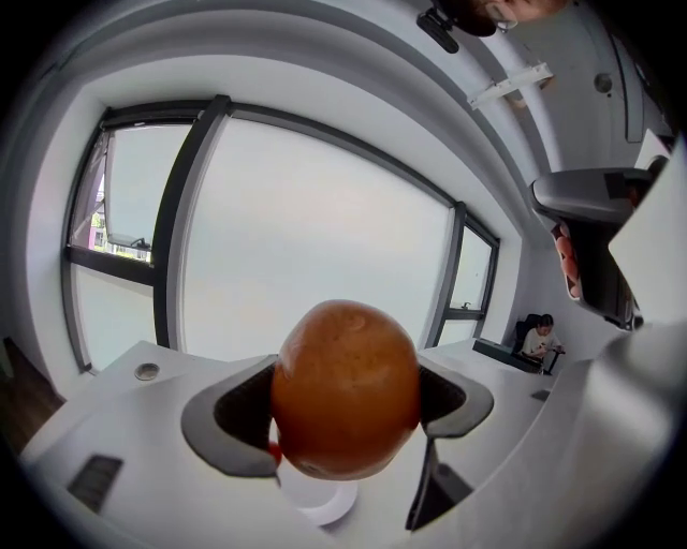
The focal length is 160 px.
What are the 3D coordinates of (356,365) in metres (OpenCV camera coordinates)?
(0.005, 0.038, 0.062)

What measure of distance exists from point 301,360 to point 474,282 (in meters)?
1.840

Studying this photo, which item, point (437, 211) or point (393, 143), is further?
point (437, 211)

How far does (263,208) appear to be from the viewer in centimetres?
65.4

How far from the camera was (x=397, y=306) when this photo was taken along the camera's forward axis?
3.385ft

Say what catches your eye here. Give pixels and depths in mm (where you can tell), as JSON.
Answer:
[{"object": "orange", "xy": [346, 388], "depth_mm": 59}, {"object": "plate", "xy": [318, 500]}]

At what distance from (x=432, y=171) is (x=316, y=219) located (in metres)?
0.745

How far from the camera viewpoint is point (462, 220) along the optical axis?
3.416ft

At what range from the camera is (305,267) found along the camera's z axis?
0.769 meters

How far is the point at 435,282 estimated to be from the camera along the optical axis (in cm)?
114.8

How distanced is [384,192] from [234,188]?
0.784 m

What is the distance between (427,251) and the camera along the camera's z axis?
106.7cm

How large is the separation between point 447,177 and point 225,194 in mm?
1194

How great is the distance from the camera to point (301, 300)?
2.574 ft

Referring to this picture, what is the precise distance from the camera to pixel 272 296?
0.728m

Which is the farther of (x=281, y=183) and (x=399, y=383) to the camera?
(x=281, y=183)

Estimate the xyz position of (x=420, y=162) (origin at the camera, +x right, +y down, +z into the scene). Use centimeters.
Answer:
(43.0, -63.6, 75.5)

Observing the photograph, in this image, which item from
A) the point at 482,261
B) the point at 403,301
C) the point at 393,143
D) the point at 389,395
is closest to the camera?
the point at 389,395
